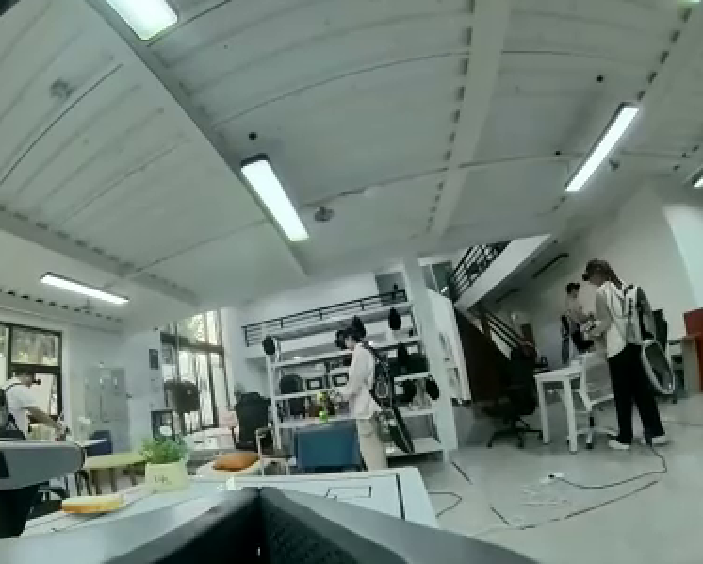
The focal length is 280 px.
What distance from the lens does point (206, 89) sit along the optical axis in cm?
156.3

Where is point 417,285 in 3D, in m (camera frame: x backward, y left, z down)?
(-3.993, -0.886, 0.039)

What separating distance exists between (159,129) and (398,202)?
2.530 m

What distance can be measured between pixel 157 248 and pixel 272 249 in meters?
1.421

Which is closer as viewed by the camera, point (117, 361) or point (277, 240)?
point (277, 240)

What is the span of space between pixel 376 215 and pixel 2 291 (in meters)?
5.117

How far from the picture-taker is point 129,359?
12.532 feet

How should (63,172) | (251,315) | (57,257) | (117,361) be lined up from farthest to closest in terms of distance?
1. (251,315)
2. (117,361)
3. (57,257)
4. (63,172)

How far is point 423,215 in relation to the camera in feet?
12.503

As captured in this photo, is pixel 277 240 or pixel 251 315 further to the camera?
pixel 251 315

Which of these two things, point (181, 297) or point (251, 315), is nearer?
point (181, 297)

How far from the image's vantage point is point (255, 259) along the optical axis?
3693 mm

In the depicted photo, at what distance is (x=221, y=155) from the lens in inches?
72.96

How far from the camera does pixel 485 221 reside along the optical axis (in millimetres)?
4261

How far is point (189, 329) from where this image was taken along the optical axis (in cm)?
461.5

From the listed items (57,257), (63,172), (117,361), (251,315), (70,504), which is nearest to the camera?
(70,504)

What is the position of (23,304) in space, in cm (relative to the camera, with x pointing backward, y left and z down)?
(-231.3, 451.4, 1.3)

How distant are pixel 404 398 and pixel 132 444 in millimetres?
4380

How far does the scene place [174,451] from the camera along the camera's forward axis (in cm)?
56.4

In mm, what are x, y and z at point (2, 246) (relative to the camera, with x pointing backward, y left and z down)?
(-1539, 3362, -648)

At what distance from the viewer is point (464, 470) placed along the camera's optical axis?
7.928 feet

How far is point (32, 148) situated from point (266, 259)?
2.886 metres

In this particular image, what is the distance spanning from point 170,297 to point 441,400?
397.1 centimetres
